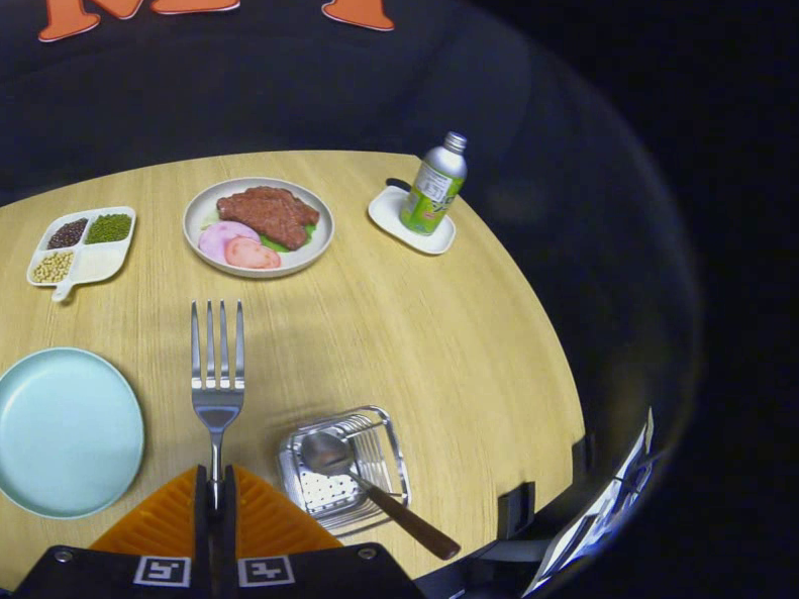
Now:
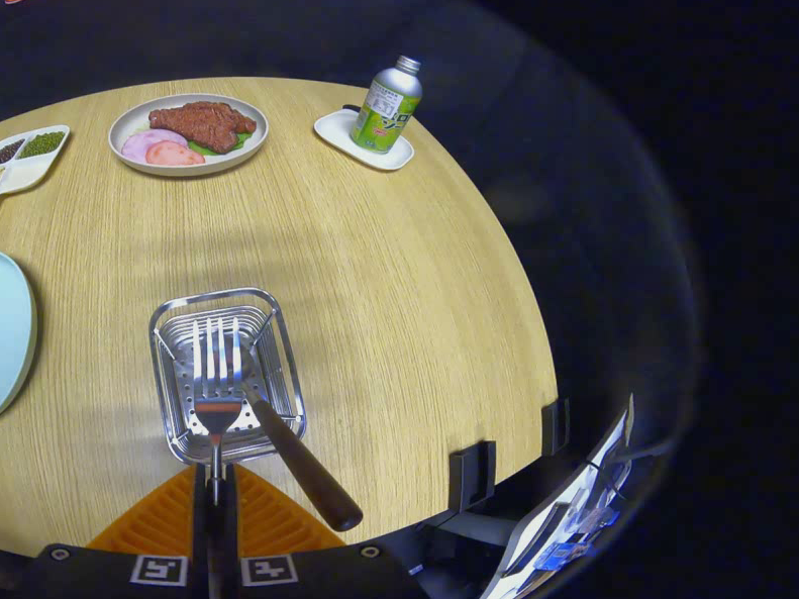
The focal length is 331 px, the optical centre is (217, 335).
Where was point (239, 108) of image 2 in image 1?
[300, 196]
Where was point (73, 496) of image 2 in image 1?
hidden
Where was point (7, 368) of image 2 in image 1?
[114, 467]
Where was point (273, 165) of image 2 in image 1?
[340, 260]
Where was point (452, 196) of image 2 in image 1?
[488, 267]
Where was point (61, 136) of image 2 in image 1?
[127, 221]
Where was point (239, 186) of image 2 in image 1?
[315, 286]
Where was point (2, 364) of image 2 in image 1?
[107, 462]
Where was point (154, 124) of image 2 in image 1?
[223, 215]
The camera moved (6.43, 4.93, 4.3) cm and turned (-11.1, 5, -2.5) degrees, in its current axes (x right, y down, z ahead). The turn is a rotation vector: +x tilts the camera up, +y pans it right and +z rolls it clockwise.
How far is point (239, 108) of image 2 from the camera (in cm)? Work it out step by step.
Same point in image 1: (300, 196)
Lens distortion: too large to triangulate
Depth by eye ≈ 35.3 cm
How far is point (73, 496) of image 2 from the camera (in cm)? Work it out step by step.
Same point in image 1: hidden, so can't triangulate
Depth by eye ≈ 24.2 cm
